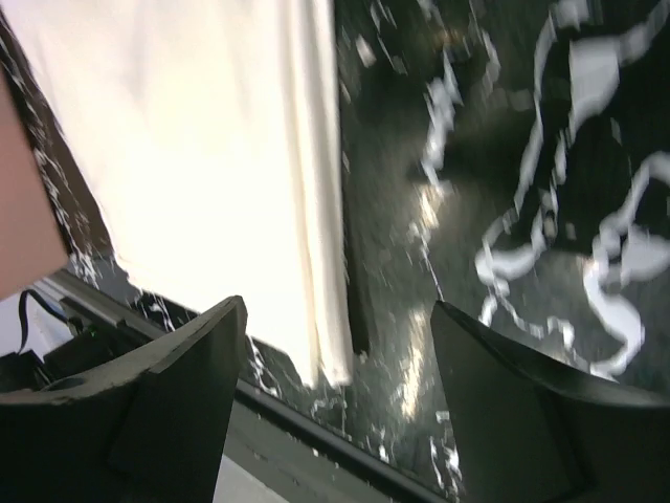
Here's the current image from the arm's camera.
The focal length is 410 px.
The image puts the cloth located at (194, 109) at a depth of 219 millimeters.
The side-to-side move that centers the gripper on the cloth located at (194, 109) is 76 millimeters to the left.
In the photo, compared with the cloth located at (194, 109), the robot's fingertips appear lower.
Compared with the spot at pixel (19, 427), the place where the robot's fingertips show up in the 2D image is higher.
